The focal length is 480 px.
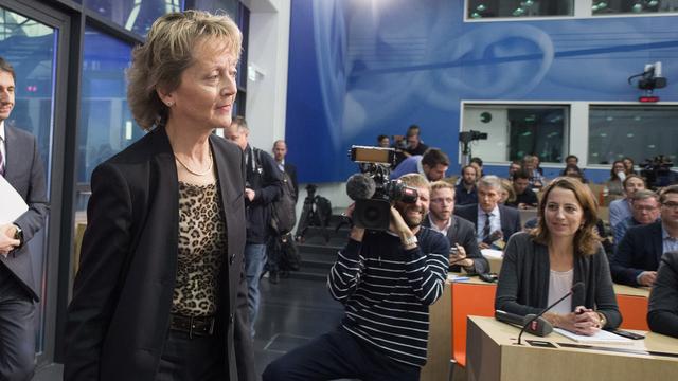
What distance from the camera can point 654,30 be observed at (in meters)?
9.46

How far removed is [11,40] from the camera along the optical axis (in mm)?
2703

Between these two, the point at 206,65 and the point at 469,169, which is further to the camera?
the point at 469,169

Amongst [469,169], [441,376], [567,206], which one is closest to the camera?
[567,206]

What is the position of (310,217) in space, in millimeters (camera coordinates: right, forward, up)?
(-445, 7578, -428)

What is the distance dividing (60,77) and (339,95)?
281 inches

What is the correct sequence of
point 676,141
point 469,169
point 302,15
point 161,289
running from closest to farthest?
point 161,289
point 469,169
point 302,15
point 676,141

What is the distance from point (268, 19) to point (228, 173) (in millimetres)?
5636

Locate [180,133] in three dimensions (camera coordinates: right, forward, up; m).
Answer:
(-0.36, 1.09, 0.13)

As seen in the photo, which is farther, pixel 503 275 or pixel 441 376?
pixel 441 376

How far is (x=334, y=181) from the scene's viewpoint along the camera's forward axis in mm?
9469

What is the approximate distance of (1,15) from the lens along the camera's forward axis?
2.60 m

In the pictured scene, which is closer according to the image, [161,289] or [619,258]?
[161,289]

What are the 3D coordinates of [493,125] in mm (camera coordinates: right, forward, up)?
(3360, 10414, 1420)

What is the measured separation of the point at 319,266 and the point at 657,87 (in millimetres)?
7364

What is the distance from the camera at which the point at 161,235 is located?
0.98 meters

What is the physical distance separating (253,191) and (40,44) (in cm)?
153

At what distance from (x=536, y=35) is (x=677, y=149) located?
3653 mm

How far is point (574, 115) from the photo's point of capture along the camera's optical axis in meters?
9.79

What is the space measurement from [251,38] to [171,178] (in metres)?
5.79

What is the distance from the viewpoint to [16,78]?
9.02 ft

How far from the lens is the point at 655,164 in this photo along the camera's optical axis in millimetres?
7680

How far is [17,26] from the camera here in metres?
2.71
